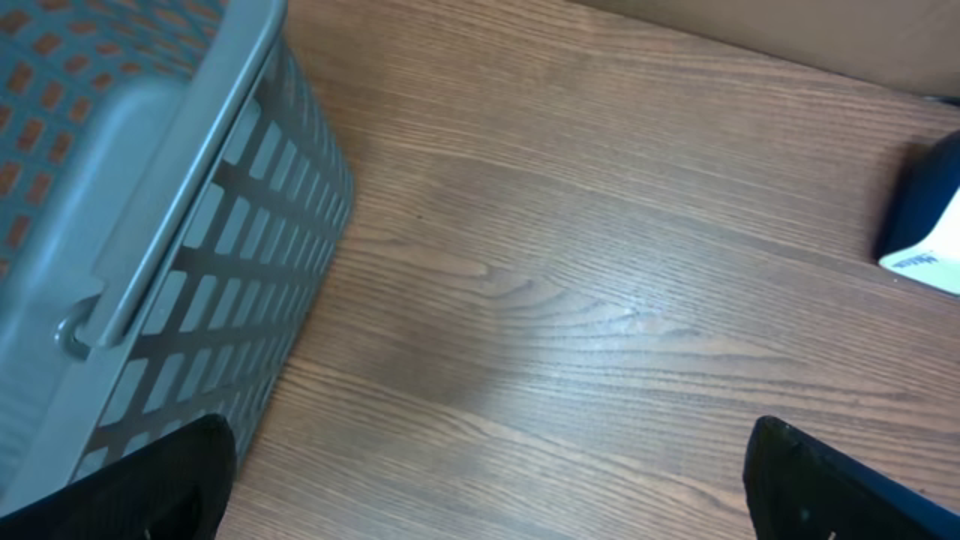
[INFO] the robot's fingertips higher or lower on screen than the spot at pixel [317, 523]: higher
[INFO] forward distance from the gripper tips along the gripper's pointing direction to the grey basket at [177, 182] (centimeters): 8
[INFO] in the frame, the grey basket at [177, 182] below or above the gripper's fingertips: above
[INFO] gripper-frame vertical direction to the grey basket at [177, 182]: up
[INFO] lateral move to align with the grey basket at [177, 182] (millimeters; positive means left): 95
